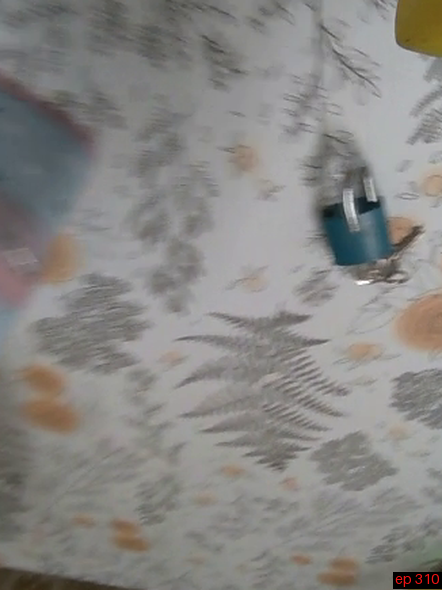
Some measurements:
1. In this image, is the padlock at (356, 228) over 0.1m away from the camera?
Yes.
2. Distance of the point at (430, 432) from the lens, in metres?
0.309
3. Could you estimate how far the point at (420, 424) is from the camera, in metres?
0.306
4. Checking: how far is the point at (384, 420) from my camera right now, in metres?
0.306
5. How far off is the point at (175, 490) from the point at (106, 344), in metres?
0.171
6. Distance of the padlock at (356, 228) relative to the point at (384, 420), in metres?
0.150
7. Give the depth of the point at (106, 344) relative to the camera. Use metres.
0.292
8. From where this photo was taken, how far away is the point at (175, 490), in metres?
0.406
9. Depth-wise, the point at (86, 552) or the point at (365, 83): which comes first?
point at (365, 83)
